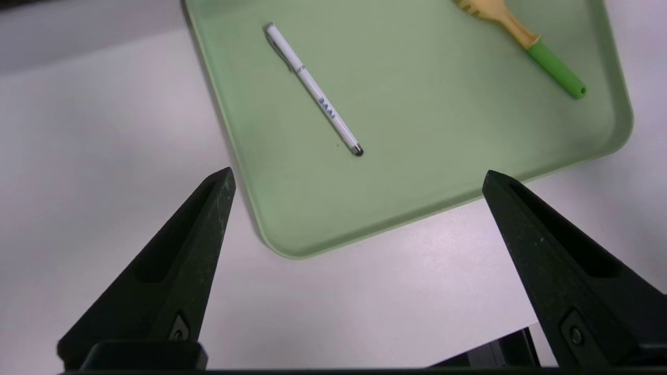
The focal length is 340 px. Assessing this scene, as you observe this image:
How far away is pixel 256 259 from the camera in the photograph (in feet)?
0.987

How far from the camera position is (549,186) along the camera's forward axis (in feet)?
1.096

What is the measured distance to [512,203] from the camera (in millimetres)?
102

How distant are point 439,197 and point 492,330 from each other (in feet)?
0.474

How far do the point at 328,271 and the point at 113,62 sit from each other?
0.261 meters

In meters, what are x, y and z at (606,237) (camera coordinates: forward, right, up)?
(0.343, 0.282, -0.049)

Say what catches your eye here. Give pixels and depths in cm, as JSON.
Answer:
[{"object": "pen", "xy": [312, 88], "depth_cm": 29.6}]

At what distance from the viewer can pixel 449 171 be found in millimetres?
320

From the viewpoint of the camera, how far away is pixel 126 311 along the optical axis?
0.066 m

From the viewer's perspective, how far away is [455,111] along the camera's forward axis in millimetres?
320

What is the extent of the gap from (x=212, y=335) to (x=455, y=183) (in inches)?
10.33

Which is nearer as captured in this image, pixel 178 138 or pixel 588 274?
pixel 588 274

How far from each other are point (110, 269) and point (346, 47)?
0.284 meters

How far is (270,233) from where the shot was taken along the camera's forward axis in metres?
0.300

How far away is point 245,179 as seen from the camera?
0.292m

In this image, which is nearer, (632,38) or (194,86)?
(194,86)

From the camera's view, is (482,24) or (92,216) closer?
(92,216)

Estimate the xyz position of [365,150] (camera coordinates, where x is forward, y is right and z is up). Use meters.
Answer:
(0.310, 0.029, 0.036)
